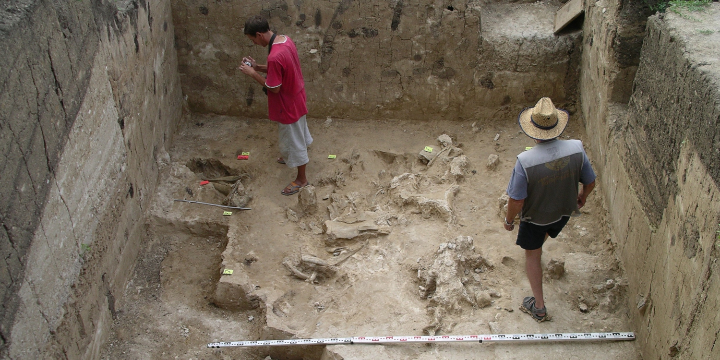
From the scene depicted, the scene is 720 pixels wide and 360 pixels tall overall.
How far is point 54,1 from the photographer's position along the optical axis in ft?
10.2

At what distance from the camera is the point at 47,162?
9.56 ft

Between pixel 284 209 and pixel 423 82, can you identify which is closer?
pixel 284 209

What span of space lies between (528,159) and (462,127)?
8.60ft

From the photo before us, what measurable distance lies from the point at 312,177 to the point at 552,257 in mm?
2193

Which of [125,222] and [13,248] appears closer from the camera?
[13,248]

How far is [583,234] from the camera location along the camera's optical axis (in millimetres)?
4125

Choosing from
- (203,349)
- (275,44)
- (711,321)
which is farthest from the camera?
(275,44)

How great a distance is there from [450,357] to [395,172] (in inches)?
87.3

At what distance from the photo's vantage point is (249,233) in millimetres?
4391

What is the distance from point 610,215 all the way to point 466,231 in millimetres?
1028

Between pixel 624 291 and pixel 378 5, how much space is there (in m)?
3.20

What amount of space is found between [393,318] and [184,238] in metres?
1.93

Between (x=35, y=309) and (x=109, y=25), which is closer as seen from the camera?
(x=35, y=309)

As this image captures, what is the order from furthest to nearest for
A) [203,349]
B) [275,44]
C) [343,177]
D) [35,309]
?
[343,177], [275,44], [203,349], [35,309]

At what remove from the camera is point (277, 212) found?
4602 mm

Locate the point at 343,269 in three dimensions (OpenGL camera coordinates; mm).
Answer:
(-116, -642, -4016)

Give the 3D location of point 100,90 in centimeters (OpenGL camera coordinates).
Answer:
(-168, 58, -360)

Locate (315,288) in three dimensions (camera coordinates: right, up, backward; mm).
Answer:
(-319, -773, -3961)

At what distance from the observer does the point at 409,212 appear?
4379 millimetres

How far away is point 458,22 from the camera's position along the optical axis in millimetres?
5168

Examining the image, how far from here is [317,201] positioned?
15.6 ft

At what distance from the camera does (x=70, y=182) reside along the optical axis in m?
3.17
